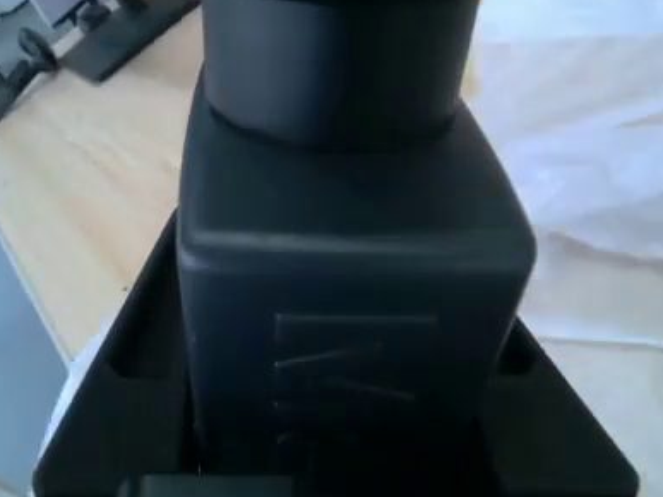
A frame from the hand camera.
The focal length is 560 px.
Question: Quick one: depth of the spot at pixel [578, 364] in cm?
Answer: 20.9 cm

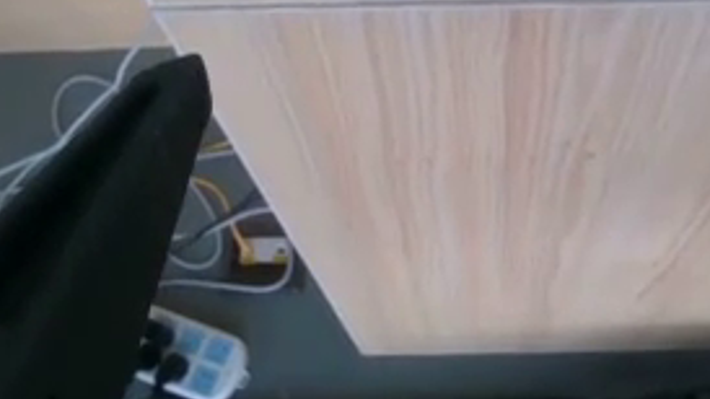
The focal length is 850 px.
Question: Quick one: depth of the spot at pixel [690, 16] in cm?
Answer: 36.8 cm

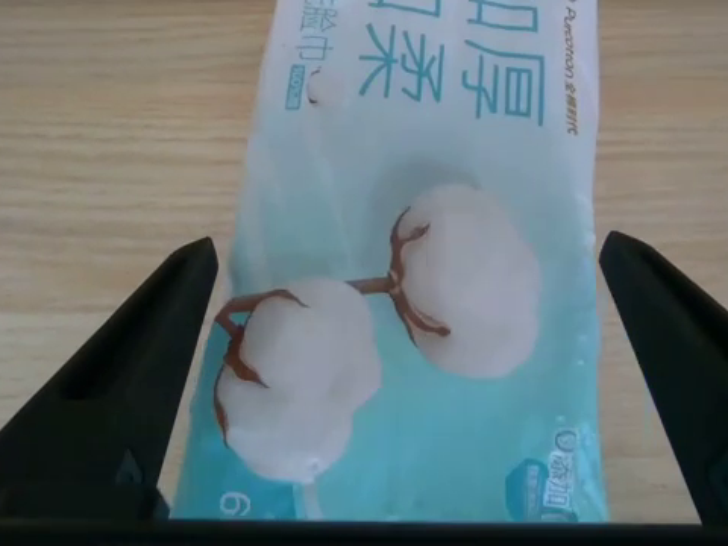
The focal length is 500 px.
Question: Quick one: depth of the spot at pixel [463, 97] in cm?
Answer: 14.6 cm

